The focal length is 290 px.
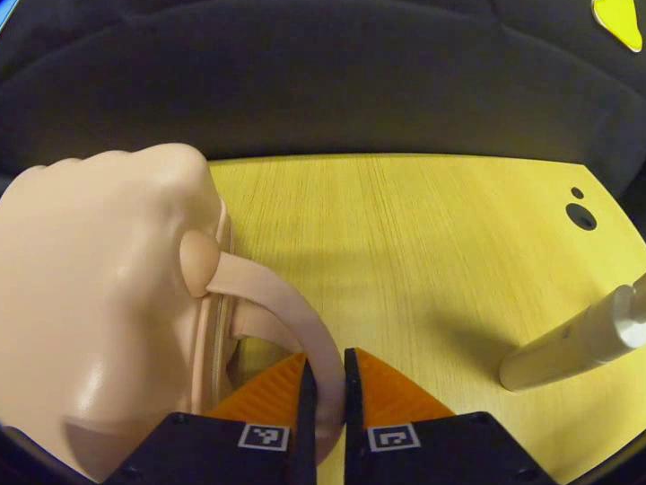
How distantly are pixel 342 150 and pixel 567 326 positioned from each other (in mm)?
343

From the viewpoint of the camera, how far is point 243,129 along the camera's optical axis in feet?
1.058

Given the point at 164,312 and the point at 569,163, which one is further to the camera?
the point at 569,163

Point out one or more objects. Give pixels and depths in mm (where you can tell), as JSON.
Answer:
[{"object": "pale pink suitcase", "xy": [91, 297]}, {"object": "yellow wood table", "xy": [405, 252], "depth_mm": 284}, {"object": "white pump bottle", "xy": [611, 324]}]

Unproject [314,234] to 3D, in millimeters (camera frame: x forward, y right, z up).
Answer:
(302, -9, 9)

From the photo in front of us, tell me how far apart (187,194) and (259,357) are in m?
0.152

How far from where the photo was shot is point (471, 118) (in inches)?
11.83

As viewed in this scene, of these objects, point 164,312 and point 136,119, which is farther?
point 136,119

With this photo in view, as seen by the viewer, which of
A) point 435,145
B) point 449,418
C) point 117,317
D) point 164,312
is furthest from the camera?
point 435,145

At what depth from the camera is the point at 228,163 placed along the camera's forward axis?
0.386m

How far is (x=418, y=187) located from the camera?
346 millimetres

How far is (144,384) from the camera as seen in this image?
0.284ft

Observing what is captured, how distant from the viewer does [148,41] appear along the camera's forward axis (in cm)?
16.9

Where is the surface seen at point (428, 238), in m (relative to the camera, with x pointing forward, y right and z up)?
(0.294, 0.111, 0.004)

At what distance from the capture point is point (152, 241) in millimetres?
116

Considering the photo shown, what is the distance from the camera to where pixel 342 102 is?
285 millimetres

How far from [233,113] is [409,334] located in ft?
1.037

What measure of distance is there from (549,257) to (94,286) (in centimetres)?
39.7
